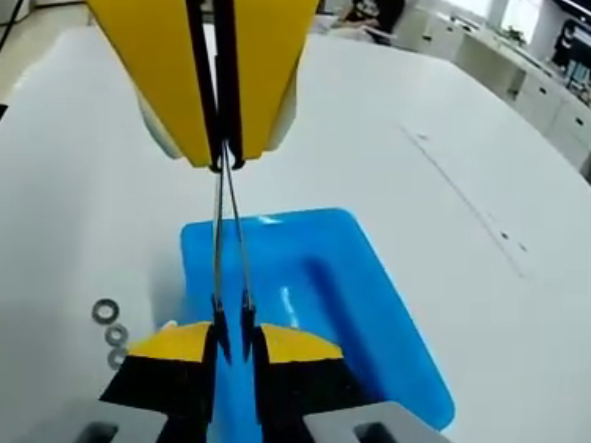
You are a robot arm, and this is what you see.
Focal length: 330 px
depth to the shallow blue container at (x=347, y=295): 0.242 m.
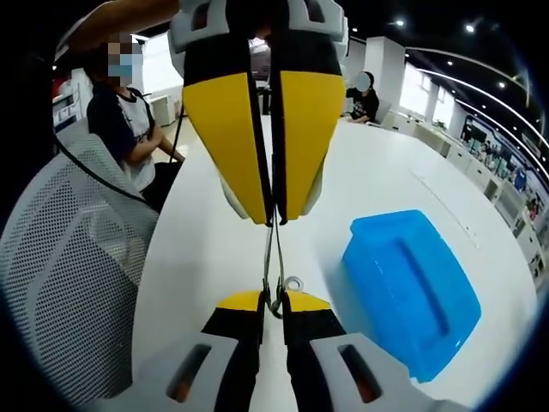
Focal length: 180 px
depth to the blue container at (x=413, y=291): 0.151 m.
